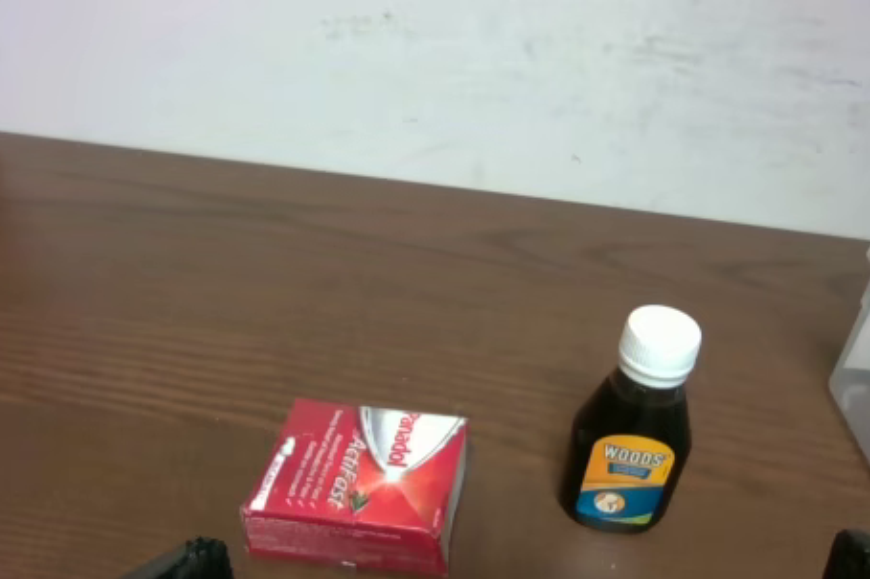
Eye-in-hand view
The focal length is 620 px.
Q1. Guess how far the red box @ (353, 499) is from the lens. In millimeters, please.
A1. about 261 millimeters

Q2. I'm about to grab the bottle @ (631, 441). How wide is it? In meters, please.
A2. about 0.046 meters

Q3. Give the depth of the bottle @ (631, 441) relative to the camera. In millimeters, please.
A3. about 262 millimeters

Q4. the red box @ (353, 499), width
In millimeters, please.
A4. about 83 millimeters

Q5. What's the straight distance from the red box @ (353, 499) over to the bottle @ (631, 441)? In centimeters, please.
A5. about 11.9 centimeters

